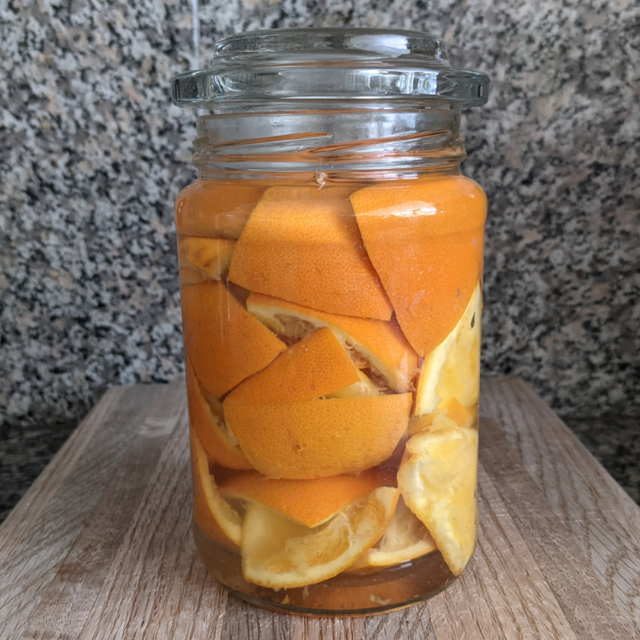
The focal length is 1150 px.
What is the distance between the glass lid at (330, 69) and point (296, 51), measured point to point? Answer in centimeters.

About 1.6 cm, straight-line.

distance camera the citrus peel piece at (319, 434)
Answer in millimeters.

Around 335 mm.

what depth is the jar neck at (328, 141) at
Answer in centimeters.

Somewhere near 33.6 cm.

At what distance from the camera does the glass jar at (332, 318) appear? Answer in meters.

I'd say 0.331 m.

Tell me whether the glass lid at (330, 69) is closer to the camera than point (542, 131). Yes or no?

yes

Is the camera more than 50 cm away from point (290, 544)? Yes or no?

no

